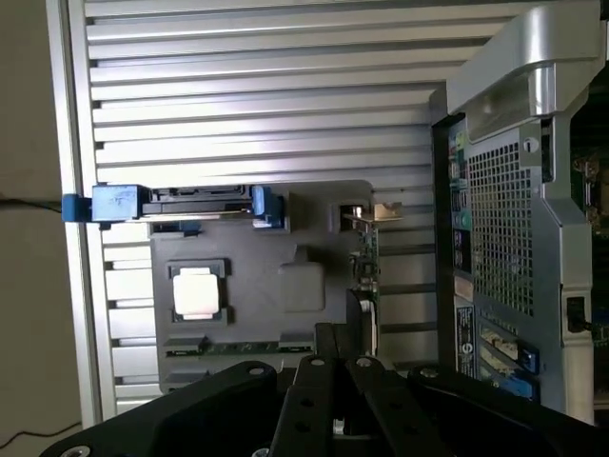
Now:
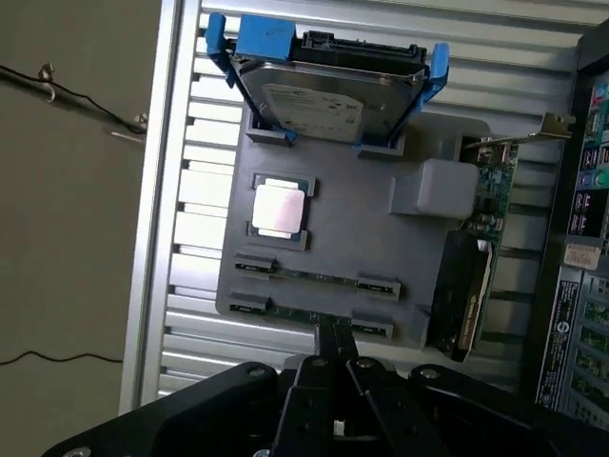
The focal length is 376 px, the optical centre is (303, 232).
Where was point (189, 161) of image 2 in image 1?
[111, 262]
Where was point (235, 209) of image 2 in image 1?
[159, 301]
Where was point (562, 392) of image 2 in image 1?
hidden
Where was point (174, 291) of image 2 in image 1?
[121, 382]
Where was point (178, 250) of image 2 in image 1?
[117, 344]
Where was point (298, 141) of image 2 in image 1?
[204, 227]
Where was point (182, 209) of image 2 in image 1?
[113, 307]
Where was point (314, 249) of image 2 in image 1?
[238, 321]
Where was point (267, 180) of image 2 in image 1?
[182, 270]
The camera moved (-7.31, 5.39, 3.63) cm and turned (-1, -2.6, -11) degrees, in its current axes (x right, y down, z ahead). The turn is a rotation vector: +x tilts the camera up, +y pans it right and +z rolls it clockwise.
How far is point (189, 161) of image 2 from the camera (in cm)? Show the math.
Same point in image 1: (111, 262)
Lens distortion: small
With the camera's turn undone = (111, 262) rotated by (1, 2.6, 11) degrees = (131, 220)
Shift in y = 220 - 161 = 59 px
Pixels from centre = 220 - 232 = -12 px
Depth = (focal length * move down - pixels from centre * move ahead) / shift = (376 * 5.39 - (-12) * 3.63) / 59 = (2026.64 - (-43.56)) / 59 = 2070.2 / 59 = 35.1 cm
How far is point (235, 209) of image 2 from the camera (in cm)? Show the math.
Same point in image 1: (159, 301)
Lens distortion: small
With the camera's turn undone = (159, 301) rotated by (1, 2.6, 11) degrees = (169, 267)
Shift in x = 169 - 235 = -66 px
Pixels from centre = 169 - 303 = -134 px
Depth = (focal length * move right - pixels from centre * move ahead) / shift = (376 * (-7.31) - (-134) * 3.63) / (-66) = (-2748.56 - (-486.42)) / (-66) = -2262.14 / (-66) = 34.3 cm
